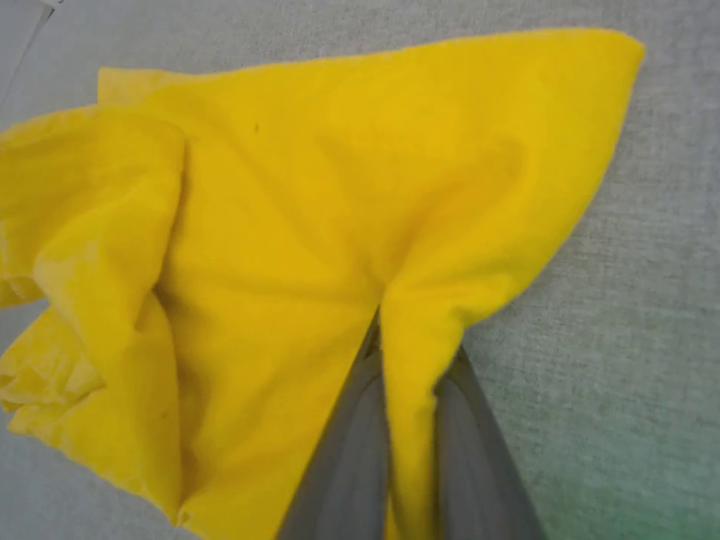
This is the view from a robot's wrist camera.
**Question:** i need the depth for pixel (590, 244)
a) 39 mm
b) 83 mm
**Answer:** b

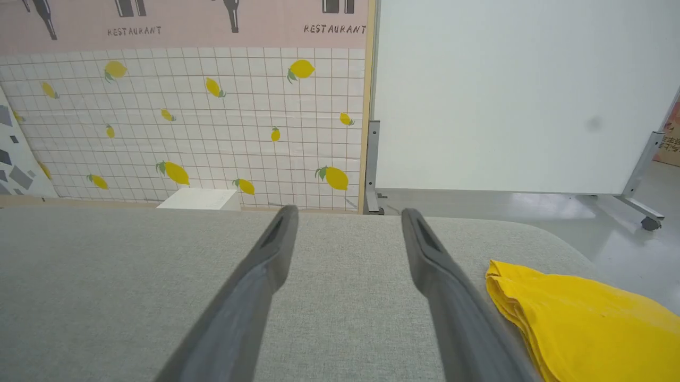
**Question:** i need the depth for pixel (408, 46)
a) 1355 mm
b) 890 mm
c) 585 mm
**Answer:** b

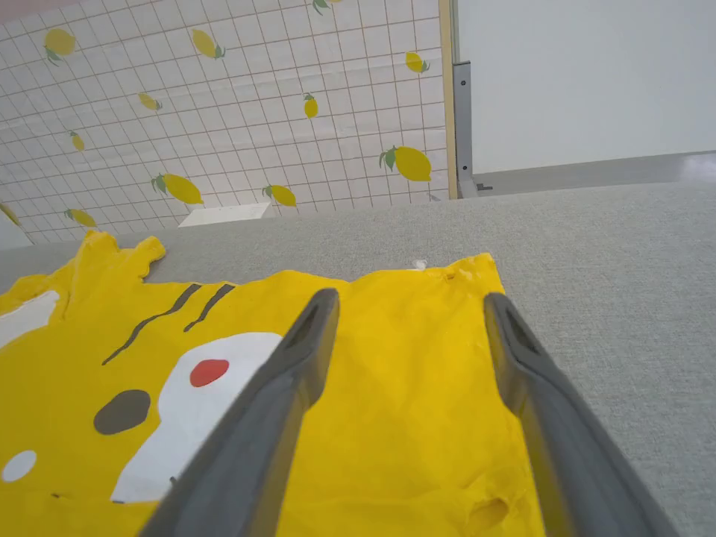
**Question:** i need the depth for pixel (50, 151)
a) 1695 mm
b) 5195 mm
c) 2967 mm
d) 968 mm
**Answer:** d

